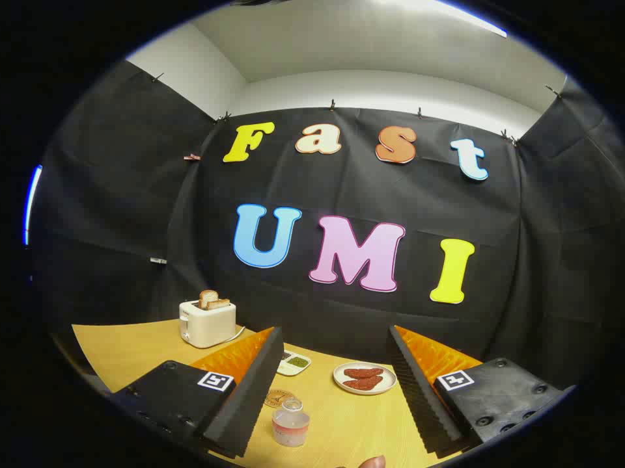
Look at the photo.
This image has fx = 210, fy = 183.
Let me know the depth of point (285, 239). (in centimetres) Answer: Approximately 87.4 cm.
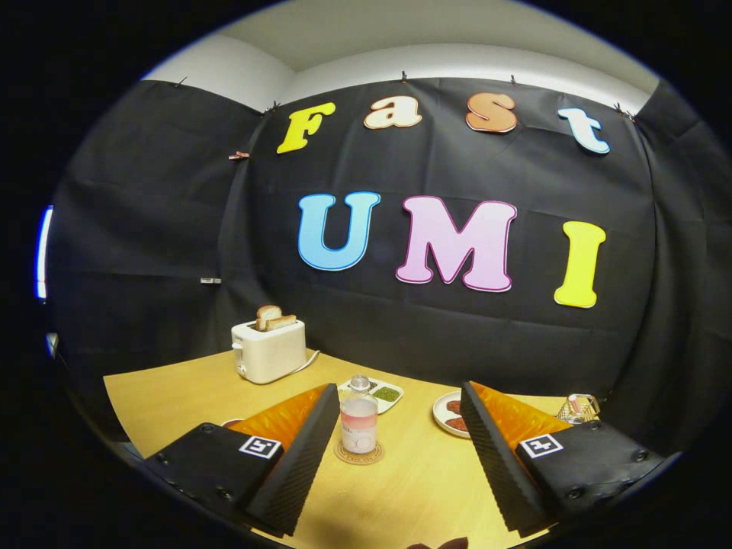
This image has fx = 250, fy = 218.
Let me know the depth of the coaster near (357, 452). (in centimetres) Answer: Approximately 30.7 cm.
